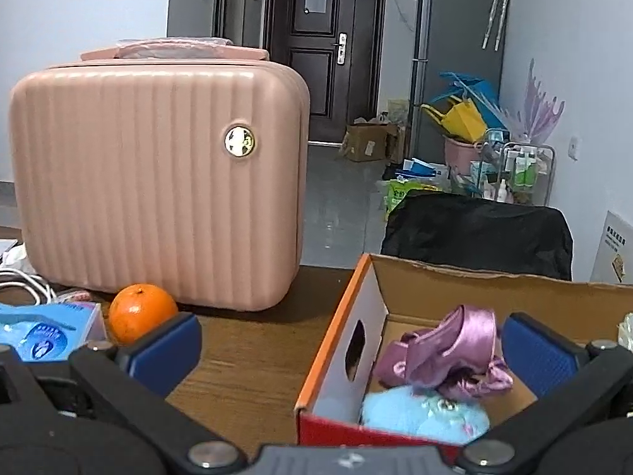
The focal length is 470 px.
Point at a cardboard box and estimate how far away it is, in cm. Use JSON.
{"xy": [365, 142], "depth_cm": 422.1}
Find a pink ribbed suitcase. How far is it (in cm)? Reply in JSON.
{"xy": [165, 174], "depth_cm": 39.3}
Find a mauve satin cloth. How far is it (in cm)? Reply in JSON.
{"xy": [452, 359], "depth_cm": 28.4}
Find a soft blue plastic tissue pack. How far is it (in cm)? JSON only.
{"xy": [46, 330], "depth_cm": 28.6}
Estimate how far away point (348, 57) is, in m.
4.543
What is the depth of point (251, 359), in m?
0.388
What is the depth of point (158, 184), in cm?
39.7
